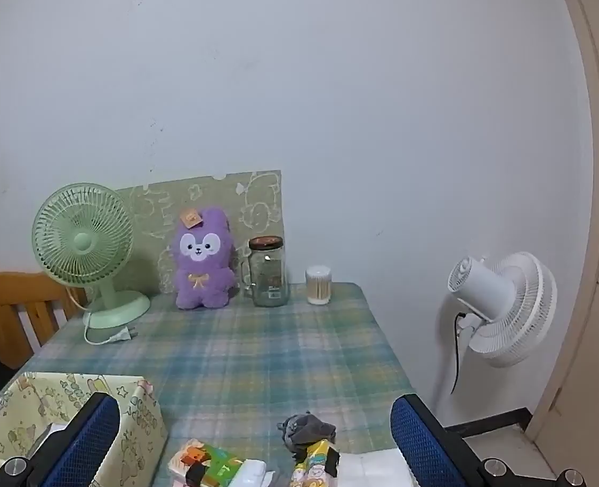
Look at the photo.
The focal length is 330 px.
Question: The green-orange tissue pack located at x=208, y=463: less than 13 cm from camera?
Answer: nope

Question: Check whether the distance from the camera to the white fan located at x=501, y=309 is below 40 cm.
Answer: nope

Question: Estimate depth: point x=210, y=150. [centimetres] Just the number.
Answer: 71.7

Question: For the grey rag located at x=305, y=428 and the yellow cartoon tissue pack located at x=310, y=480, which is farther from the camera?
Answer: grey rag

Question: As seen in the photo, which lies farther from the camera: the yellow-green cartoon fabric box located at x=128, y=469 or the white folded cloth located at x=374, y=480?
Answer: white folded cloth

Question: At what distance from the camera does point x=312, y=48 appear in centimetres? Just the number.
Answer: 67.7

